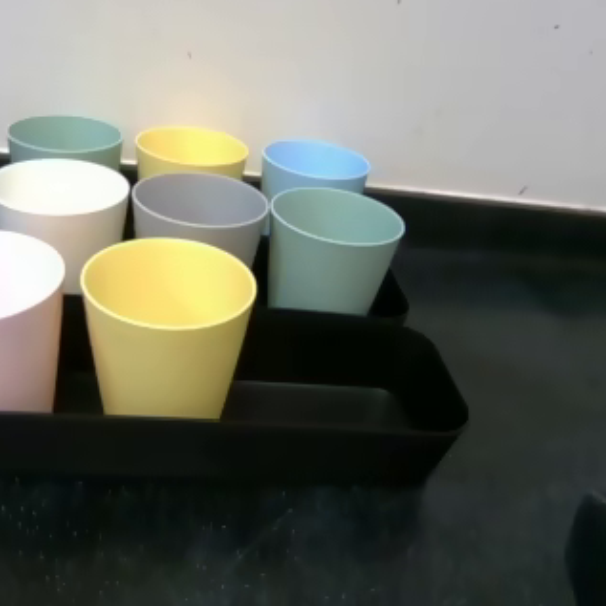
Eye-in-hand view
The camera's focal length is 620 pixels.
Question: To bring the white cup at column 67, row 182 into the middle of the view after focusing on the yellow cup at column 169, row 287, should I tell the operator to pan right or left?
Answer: left

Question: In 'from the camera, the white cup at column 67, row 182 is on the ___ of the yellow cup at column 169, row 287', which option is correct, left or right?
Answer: left

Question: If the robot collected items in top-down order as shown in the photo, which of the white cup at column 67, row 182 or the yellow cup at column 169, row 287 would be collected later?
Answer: the yellow cup

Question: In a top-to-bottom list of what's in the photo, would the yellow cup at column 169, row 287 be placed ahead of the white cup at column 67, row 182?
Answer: no

